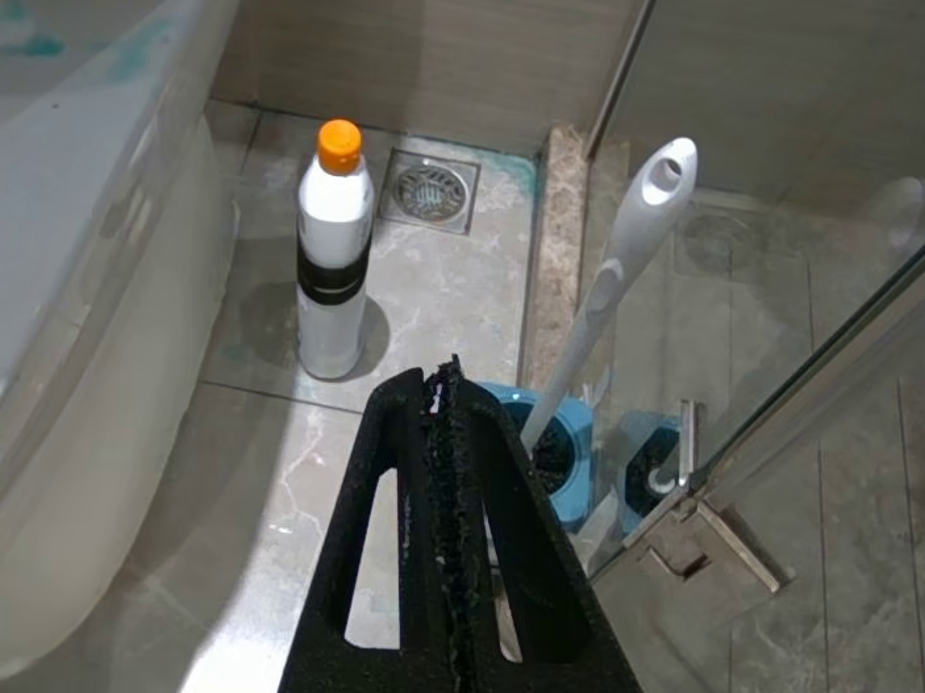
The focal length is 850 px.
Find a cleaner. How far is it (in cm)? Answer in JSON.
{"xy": [336, 249], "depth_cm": 64.7}
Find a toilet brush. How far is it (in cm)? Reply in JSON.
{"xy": [621, 263], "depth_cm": 41.4}
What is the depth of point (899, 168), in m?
0.30
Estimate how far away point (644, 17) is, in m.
0.74
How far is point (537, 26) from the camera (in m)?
0.80
